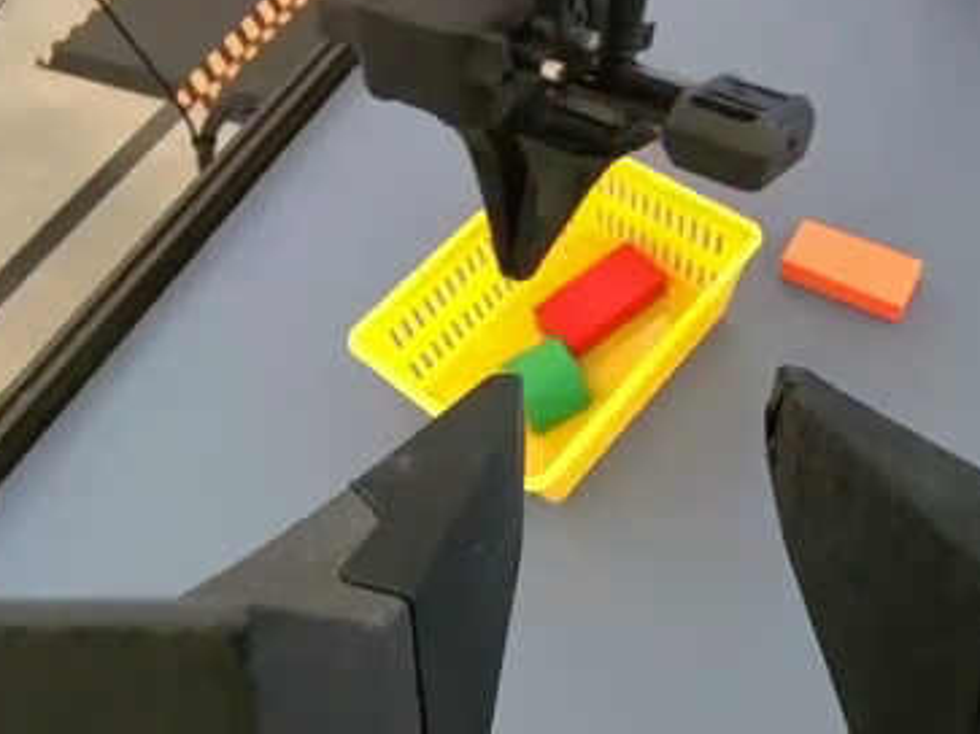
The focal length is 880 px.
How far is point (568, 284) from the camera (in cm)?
43.5
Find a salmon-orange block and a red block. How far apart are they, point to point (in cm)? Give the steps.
Salmon-orange block: at (846, 265), depth ≈ 42.6 cm
Red block: at (616, 287), depth ≈ 42.8 cm
Gap across the image ≈ 11.2 cm
Depth gap = 42.8 − 42.6 = 0.2 cm
Distance = √(gap across the image² + depth gap²) = √(11.2² + 0.2²) = 11.2 cm
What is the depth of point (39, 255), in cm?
175.7
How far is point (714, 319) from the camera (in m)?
0.422
